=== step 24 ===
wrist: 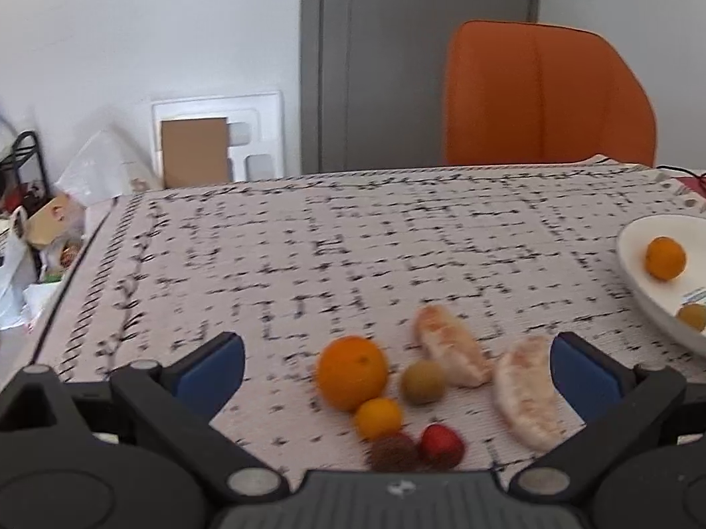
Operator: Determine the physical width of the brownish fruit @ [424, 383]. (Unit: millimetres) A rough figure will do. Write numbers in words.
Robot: Twenty-seven millimetres.
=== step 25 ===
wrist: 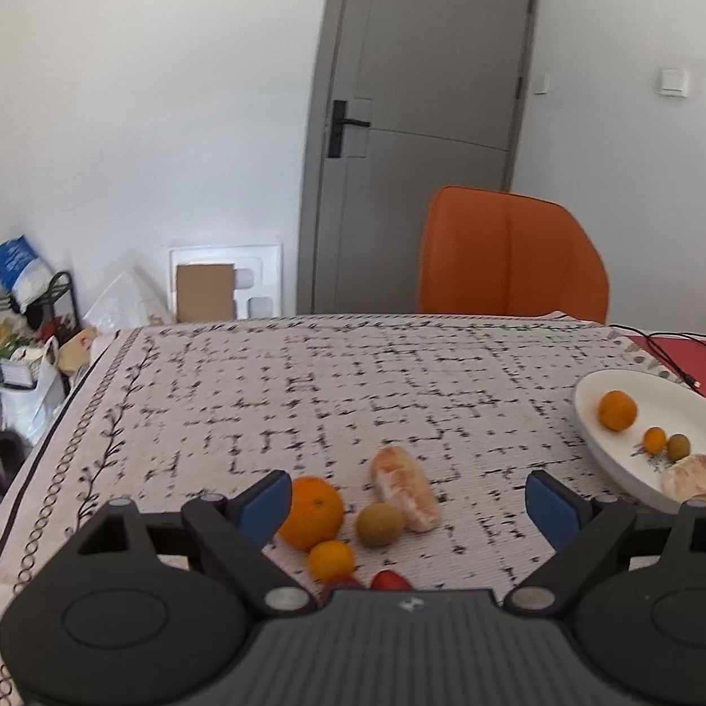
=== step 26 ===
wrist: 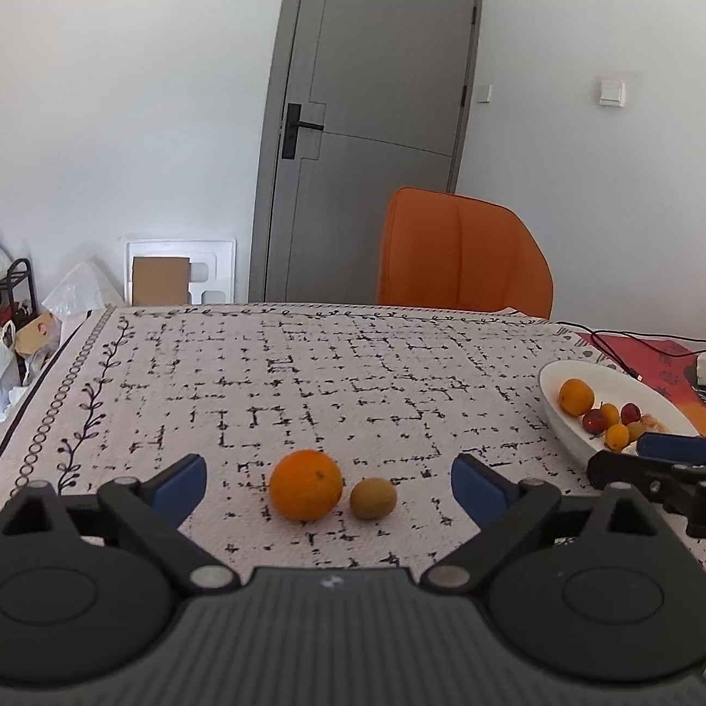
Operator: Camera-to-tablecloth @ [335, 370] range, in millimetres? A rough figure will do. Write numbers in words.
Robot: Three hundred seventy-four millimetres.
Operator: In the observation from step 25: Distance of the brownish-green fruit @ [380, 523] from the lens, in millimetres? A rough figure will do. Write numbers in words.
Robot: Two hundred twenty-seven millimetres.
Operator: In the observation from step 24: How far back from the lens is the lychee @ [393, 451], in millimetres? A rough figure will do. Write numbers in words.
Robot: Two hundred twenty millimetres.
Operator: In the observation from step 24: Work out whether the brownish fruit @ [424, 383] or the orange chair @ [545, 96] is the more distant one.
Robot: The orange chair.
